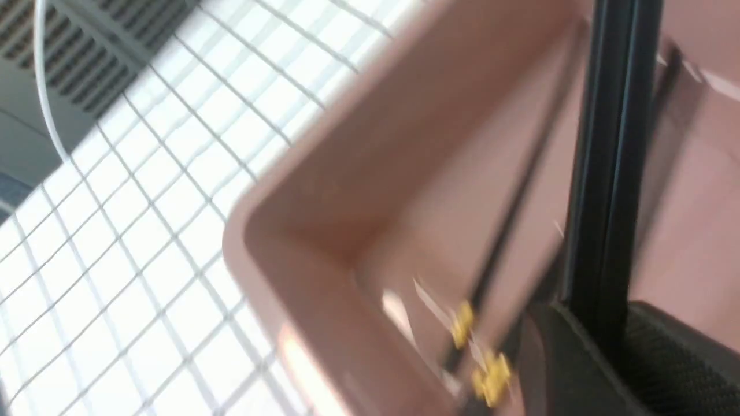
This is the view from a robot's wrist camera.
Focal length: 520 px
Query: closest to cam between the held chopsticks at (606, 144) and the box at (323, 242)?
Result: Going with the held chopsticks.
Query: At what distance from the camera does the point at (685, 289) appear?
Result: That's 0.242 meters.
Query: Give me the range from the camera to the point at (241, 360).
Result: Depth: 0.317 meters.
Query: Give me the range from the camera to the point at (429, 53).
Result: Around 0.265 meters.
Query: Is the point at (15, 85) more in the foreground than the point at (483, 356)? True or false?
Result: False
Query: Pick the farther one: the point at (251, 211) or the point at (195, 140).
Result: The point at (195, 140).
